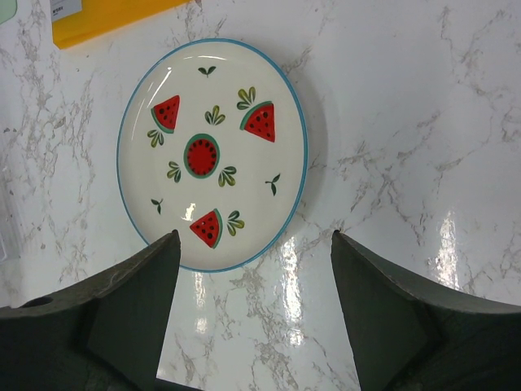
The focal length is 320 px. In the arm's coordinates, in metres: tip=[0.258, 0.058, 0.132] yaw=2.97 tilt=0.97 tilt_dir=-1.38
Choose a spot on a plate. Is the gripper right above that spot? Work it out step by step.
Plate: pixel (212, 159)
Spot straight below the gripper: (323, 223)
Gap right in the picture ≈ -0.098 m
Gap up in the picture ≈ 0.057 m
Picture right, in the arm's axes = (cos(yaw), sin(yaw)) = (cos(2.97), sin(2.97)) = (-0.985, 0.171)
Picture up, in the arm's axes = (-sin(yaw), cos(yaw)) = (-0.171, -0.985)
Move = gap right × picture right + gap up × picture up = -0.098 × (-0.985, 0.171) + 0.057 × (-0.171, -0.985) = (0.087, -0.073) m
Target = tip + move = (0.258, 0.058) + (0.087, -0.073) = (0.345, -0.015) m
Length of the move = √(0.087² + (-0.073)²) = 0.114 m
Lined up (within 0.02 m)? 0.114 ≥ 0.02, so no
